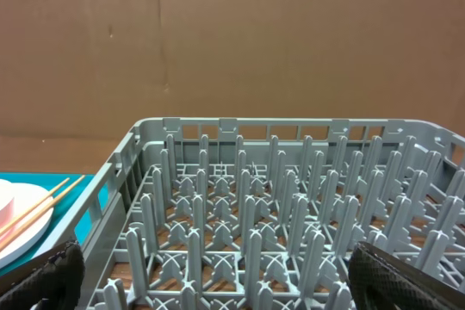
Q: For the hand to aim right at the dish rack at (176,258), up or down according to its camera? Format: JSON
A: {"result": "down"}
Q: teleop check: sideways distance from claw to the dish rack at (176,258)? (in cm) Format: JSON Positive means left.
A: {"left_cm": 4.2}
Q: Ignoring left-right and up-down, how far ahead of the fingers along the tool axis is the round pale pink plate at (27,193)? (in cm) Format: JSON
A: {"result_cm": 26.4}
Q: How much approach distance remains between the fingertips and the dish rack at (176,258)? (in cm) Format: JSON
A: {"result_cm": 15.5}
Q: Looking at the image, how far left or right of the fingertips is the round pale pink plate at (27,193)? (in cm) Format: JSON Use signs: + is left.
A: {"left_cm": 27.2}
